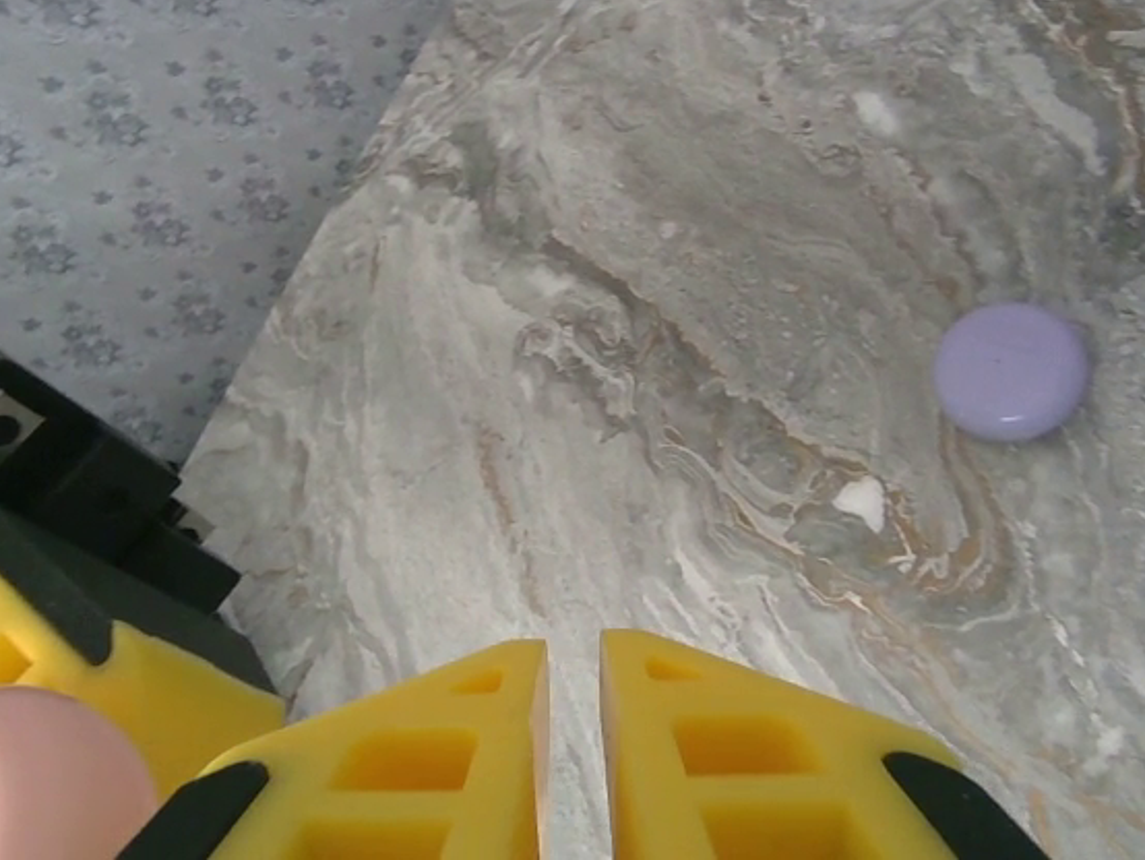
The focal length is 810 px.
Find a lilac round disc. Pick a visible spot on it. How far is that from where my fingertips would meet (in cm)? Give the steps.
Where the fingertips would meet: pixel (574, 670), depth ≈ 9.3 cm
Lilac round disc: pixel (1009, 364), depth ≈ 27.3 cm
Ahead = object depth − fingertip depth = 27.3 − 9.3 = 18.0 cm
Right of the fingertips ≈ 15.0 cm
Down from the fingertips ≈ -3.5 cm
Distance = √(ahead² + right² + down²) = √(18.0² + 15.0² + (-3.5)²) = 23.7 cm
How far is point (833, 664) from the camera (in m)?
0.30
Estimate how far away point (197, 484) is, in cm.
66.9
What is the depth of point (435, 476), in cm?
47.7
